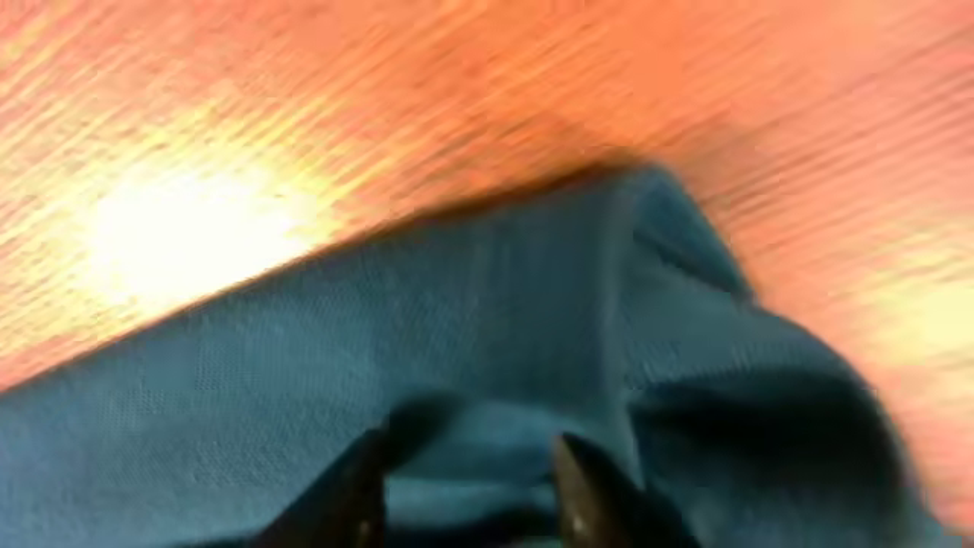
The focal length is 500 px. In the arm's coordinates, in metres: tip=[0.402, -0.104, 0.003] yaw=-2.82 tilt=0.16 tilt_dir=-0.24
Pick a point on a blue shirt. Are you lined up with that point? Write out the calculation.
Blue shirt: at (502, 305)
Going straight down, the gripper lands at: (484, 438)
Gap right in the image ≈ 0.003 m
Gap up in the image ≈ 0.028 m
Image right, in the arm's axes = (cos(yaw), sin(yaw)) = (cos(-2.82), sin(-2.82)) = (-0.949, -0.316)
Image up, in the arm's axes = (-sin(yaw), cos(yaw)) = (0.316, -0.949)
Move = gap right × image right + gap up × image up = 0.003 × (-0.949, -0.316) + 0.028 × (0.316, -0.949) = (0.006, -0.028) m
Goal = tip + move = (0.402, -0.104) + (0.006, -0.028) = (0.408, -0.132) m
Length of the move = √(0.006² + (-0.028)²) = 0.029 m
Lined up (within 0.02 m)? 0.029 ≥ 0.02, so no
